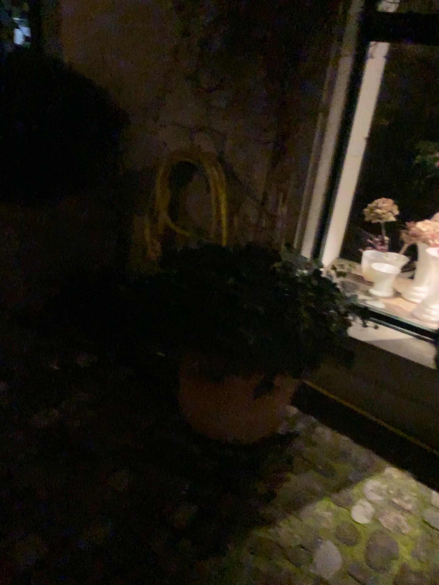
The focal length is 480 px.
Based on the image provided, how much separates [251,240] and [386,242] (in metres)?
0.78

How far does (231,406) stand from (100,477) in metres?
0.49

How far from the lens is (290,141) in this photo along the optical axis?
6.40 ft

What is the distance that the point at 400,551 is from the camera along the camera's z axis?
4.93 ft

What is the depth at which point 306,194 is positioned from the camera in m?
1.99

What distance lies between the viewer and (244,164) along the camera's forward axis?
2014 millimetres

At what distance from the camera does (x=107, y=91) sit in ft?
7.90

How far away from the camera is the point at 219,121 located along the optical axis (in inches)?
78.7

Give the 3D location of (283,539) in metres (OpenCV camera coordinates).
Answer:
(0.20, 0.78, 1.48)

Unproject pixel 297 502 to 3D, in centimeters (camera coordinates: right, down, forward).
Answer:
(26, 72, 160)

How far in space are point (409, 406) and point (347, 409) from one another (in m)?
0.25

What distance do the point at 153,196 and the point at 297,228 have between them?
2.54 ft

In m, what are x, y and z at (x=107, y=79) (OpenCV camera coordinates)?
(-0.56, -1.04, 2.44)

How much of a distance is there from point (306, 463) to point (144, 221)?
1419 millimetres

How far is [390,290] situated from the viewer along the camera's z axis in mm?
2412

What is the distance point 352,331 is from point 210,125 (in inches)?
41.1

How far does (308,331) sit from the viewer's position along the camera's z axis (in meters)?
1.54

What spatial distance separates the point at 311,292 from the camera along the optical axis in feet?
5.64
